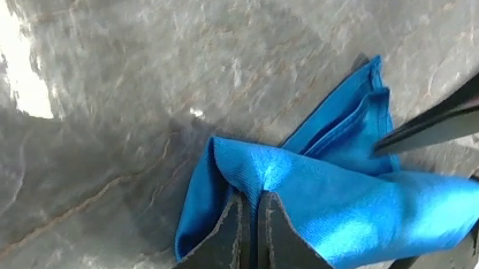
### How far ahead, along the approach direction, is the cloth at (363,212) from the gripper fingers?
About 2.4 centimeters.

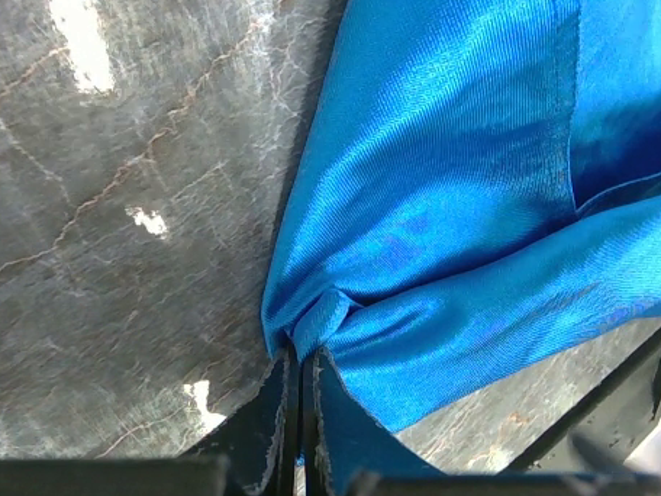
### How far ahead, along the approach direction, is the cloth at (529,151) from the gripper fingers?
About 6.1 centimeters.

